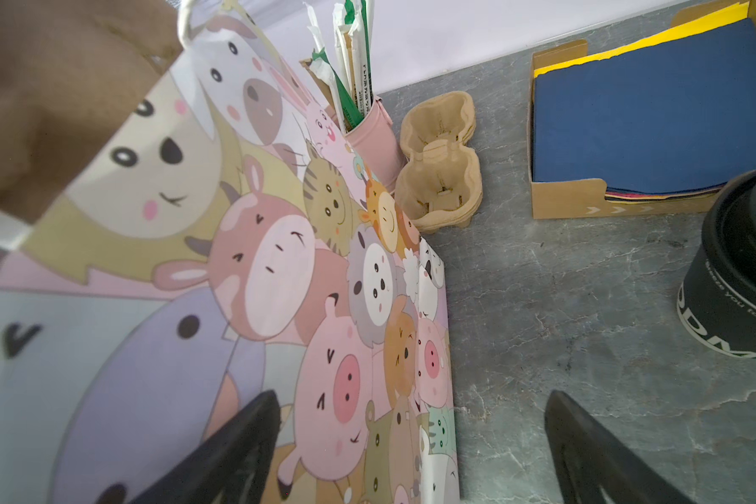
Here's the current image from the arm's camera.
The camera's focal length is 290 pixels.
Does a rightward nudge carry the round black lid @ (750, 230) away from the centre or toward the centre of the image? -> Away from the centre
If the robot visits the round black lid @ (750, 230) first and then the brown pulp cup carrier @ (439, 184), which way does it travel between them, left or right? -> Left
